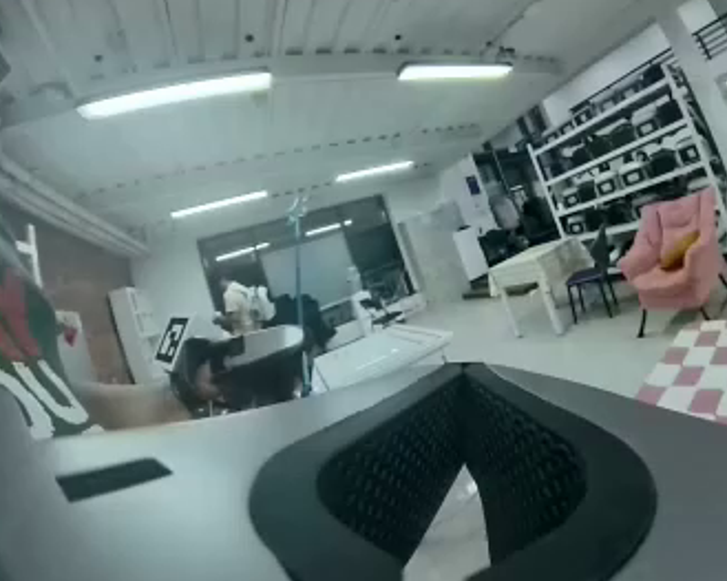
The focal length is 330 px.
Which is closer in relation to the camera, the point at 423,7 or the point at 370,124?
the point at 423,7

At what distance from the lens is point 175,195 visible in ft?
13.226

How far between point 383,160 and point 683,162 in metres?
3.899

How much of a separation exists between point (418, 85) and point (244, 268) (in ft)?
12.524

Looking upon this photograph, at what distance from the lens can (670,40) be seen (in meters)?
1.678

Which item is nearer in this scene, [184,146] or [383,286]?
[184,146]

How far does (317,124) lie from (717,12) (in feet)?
32.267

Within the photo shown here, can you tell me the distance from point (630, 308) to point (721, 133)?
6.495 ft

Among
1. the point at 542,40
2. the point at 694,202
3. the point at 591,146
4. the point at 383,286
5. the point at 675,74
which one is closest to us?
the point at 694,202

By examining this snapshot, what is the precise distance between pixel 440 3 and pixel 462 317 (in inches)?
160.87

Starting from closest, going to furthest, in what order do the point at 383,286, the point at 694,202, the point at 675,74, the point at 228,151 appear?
1. the point at 694,202
2. the point at 675,74
3. the point at 228,151
4. the point at 383,286

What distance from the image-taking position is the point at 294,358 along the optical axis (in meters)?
0.329

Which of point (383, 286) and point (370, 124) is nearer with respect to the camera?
point (370, 124)

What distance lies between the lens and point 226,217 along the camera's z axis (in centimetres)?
533.1

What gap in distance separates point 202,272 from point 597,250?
531.7 cm

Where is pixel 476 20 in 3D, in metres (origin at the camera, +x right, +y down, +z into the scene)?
(0.822, -2.261, 2.102)

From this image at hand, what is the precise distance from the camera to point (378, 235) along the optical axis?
18.778ft

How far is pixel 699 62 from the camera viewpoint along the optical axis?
1570mm

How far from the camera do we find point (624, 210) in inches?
109.54

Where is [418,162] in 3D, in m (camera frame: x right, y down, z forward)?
(0.822, -2.042, 5.078)

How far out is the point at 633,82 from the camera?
2.069 meters

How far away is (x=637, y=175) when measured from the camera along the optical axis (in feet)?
7.845

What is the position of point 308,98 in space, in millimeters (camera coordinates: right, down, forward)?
(-625, -1779, 2947)
